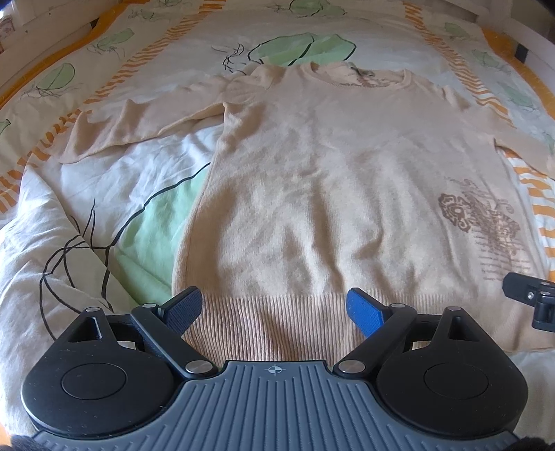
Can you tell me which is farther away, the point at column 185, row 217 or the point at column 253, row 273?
The point at column 185, row 217
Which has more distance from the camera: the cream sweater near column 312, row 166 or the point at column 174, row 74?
The point at column 174, row 74
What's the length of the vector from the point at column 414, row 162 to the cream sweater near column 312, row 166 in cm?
About 11.1cm
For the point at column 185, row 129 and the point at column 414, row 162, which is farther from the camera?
The point at column 185, row 129
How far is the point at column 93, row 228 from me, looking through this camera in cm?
About 21.3cm
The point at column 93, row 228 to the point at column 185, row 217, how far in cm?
About 10.3cm
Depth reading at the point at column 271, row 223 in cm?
About 20.6cm
